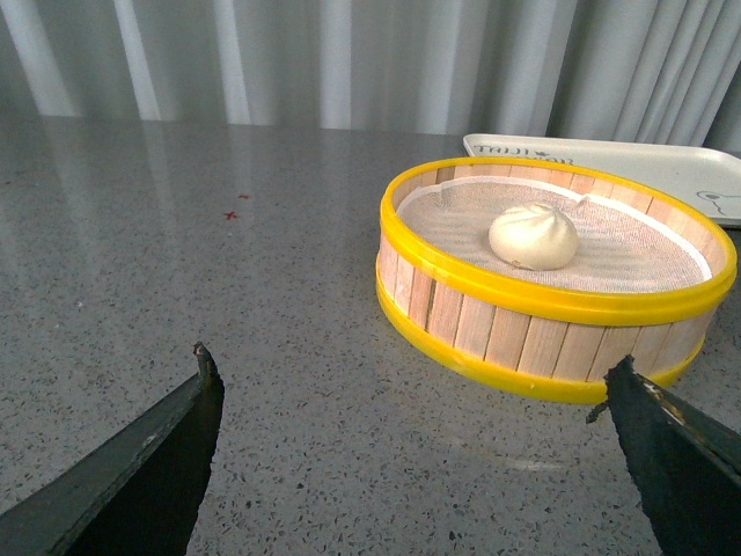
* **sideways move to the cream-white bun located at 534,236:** 3.9 inches to the right
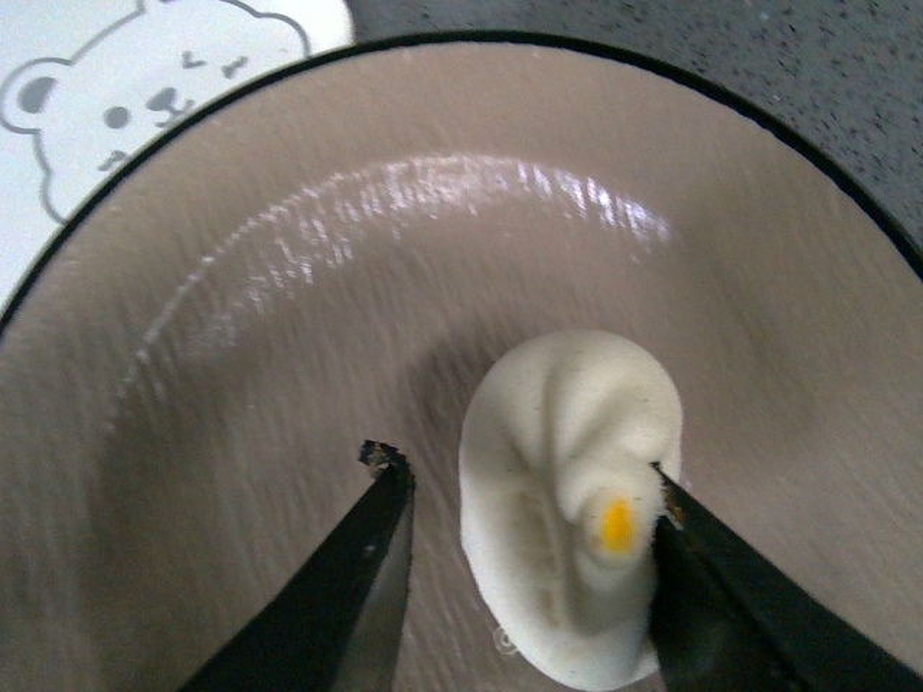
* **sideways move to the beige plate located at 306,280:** 1.9 inches to the left
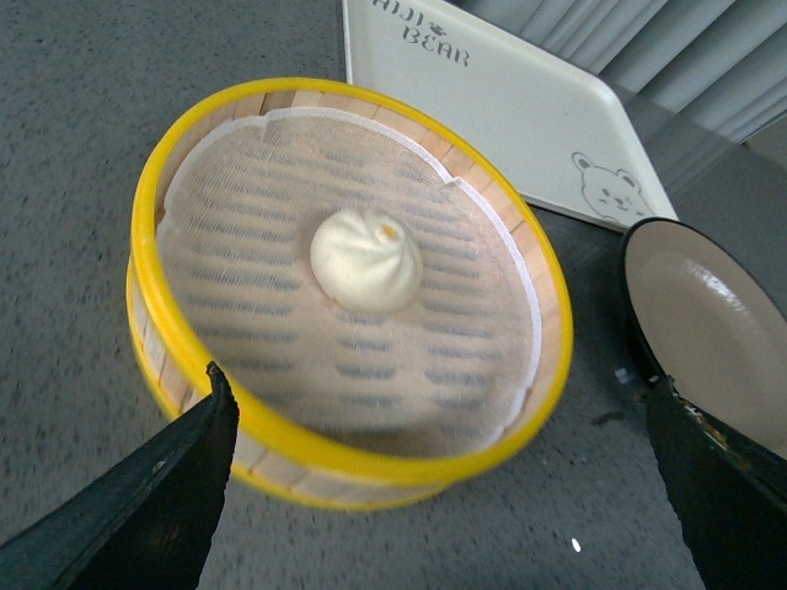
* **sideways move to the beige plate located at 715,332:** 10.6 inches to the right
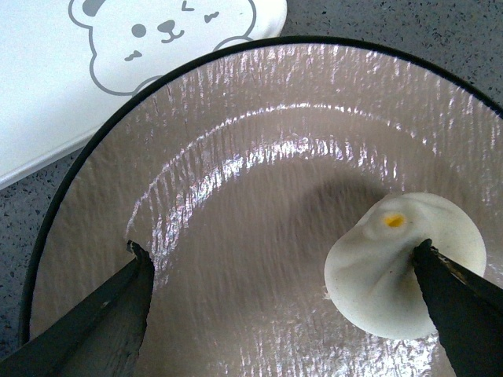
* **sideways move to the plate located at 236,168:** 0.6 inches to the left
